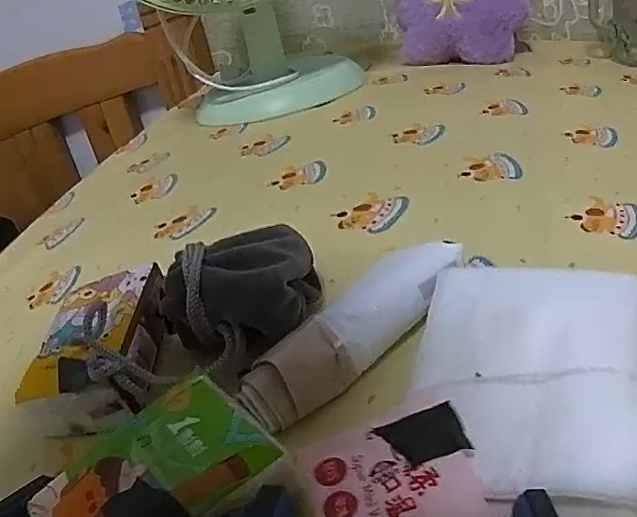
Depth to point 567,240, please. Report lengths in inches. ~8.9 in
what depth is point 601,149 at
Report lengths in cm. ~30.5 cm
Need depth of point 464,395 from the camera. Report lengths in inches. ~5.4 in
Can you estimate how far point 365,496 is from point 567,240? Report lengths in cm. ~15.9 cm
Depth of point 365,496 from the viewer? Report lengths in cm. ~12.0 cm
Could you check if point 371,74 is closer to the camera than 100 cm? Yep
